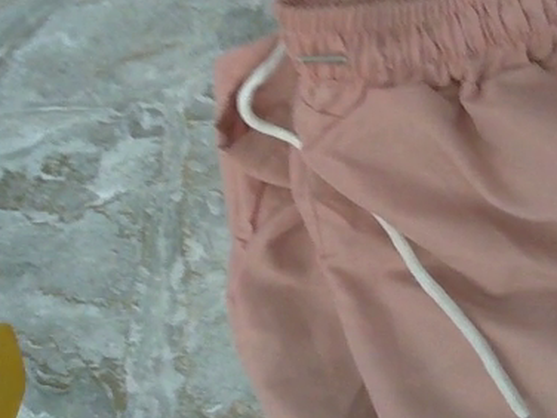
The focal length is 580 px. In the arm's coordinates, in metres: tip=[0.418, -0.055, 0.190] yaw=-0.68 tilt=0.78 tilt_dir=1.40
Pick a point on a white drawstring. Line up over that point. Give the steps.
White drawstring: pixel (454, 314)
Spot straight below the gripper: (467, 295)
Offset right in the image: about -0.004 m
Offset up in the image: about -0.007 m
Image right, in the arm's axes = (cos(yaw), sin(yaw)) = (cos(-0.68), sin(-0.68)) = (0.778, -0.629)
Image up, in the arm's axes = (-sin(yaw), cos(yaw)) = (0.629, 0.778)
Move = offset right * image right + offset up * image up = -0.004 * (0.778, -0.629) + (-0.007) * (0.629, 0.778) = (-0.008, -0.003) m
New position = tip + move = (0.418, -0.055) + (-0.008, -0.003) = (0.410, -0.058) m
Length of the move = sqrt((-0.008)^2 + (-0.003)^2) = 0.009 m
Lined up before the move (within 0.02 m)? 0.009 < 0.02, so yes
